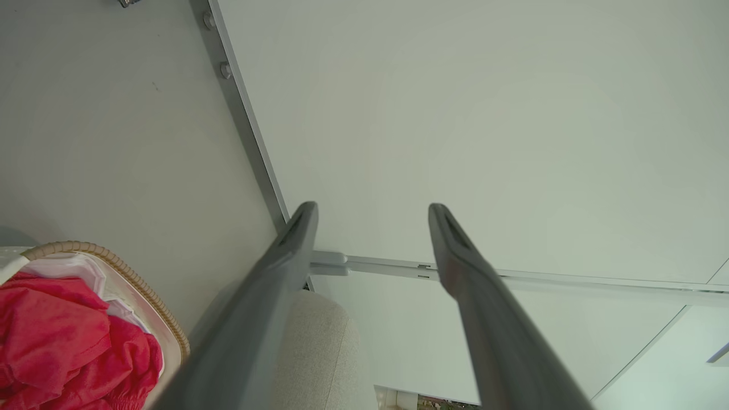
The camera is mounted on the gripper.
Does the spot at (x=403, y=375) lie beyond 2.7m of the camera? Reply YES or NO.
NO
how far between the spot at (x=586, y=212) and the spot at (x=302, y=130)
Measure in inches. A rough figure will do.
26in
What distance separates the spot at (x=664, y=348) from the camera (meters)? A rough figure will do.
0.80m
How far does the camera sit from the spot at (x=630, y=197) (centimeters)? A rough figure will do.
57cm
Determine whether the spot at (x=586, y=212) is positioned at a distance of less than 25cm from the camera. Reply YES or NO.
NO
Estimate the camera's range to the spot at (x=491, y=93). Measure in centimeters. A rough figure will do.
50cm
